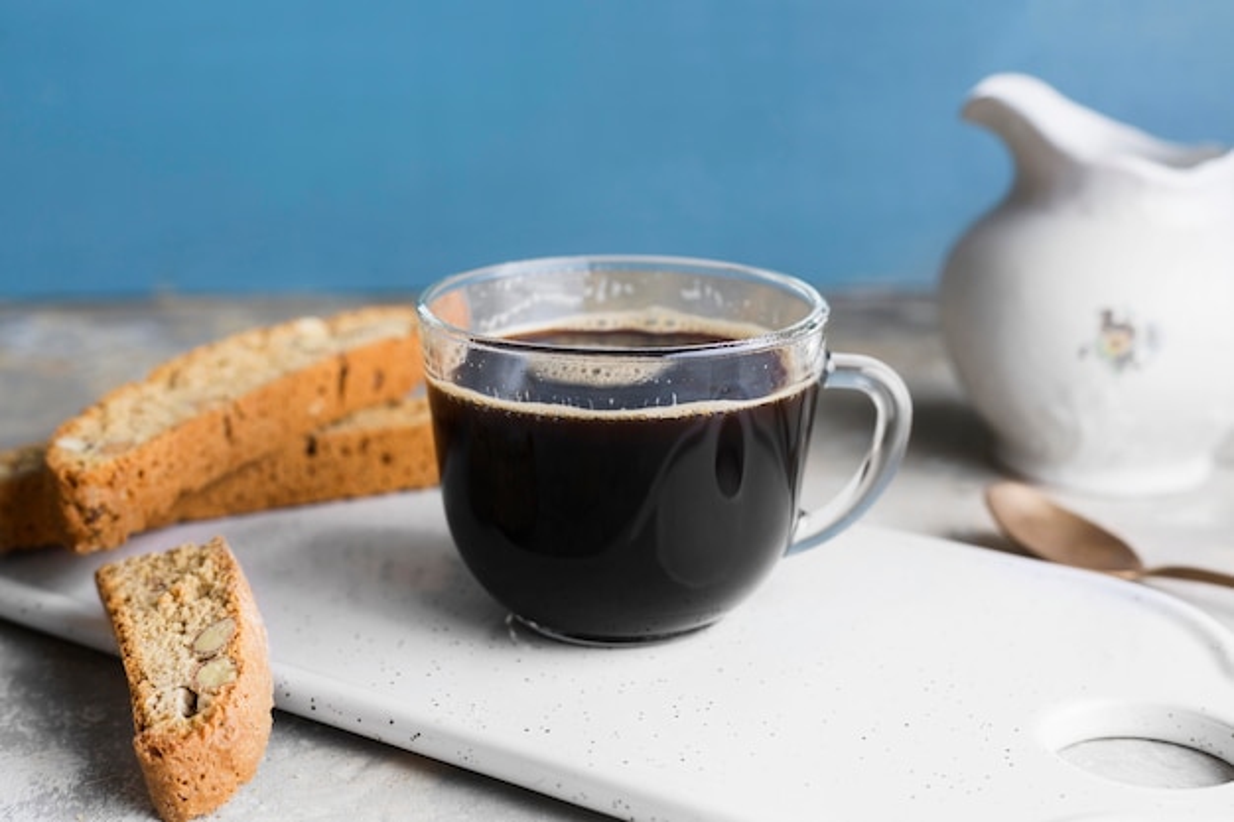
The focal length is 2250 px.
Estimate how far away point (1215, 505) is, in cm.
62.8
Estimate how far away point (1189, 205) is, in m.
0.62
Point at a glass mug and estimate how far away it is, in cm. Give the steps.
Location: (635, 434)
Edge pixels: (434, 434), (907, 434)
Size in the image = 907 − 434 = 473 px
Real size ≈ 10.2 cm
Distance = focal length × real size / size in the image = 2250 × 10.2 / 473 = 48.5 cm
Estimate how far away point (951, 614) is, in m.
0.52
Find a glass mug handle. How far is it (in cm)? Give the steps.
Location: (876, 456)
Edge pixels: (828, 539), (886, 365)
Size in the image = √((886 − 828)² + (539 − 365)²) = 183 px
Real size ≈ 4.3 cm
Distance = focal length × real size / size in the image = 2250 × 4.3 / 183 = 52.9 cm
